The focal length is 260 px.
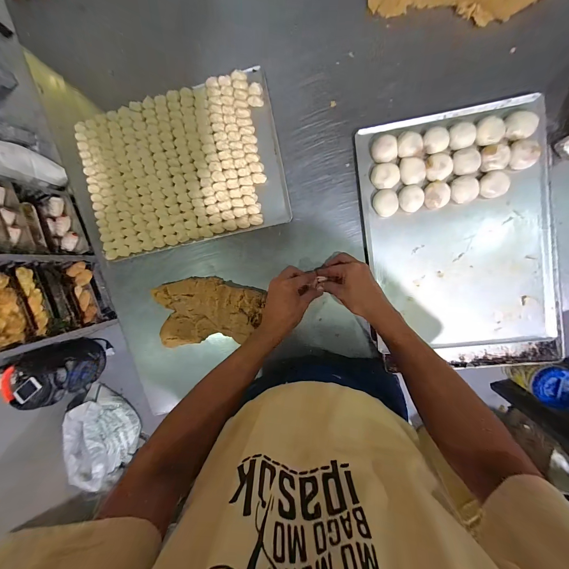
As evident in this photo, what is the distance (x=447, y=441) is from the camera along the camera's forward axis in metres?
0.358

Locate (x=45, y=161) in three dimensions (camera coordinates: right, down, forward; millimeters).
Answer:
(-1520, -780, 1635)

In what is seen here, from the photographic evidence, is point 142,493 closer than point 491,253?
Yes

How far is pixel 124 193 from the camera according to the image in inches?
24.20

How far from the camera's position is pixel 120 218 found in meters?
0.624

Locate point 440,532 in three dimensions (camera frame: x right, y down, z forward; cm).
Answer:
(12.3, 19.5, 20.2)

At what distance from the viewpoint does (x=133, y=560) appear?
0.222 m

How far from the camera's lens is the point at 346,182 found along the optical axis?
55.8cm

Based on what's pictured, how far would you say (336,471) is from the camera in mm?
262

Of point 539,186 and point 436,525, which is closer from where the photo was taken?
point 436,525

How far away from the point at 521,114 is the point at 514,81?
8.9 cm

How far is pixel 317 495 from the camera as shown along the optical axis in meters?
0.243

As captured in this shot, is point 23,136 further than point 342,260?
Yes

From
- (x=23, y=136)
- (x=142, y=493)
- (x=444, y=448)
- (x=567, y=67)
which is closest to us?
(x=142, y=493)

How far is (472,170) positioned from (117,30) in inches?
34.95

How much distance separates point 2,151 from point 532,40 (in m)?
2.304

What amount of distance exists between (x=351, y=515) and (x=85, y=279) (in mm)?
1817

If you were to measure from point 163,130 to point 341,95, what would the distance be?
0.408 m

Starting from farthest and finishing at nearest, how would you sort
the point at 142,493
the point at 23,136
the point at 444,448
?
the point at 23,136 → the point at 444,448 → the point at 142,493

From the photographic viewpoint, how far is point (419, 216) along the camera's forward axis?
20.58 inches

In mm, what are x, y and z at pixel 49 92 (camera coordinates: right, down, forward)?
(-587, -479, 642)

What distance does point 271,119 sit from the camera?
1.856 feet

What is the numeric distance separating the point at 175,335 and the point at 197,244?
0.220 meters
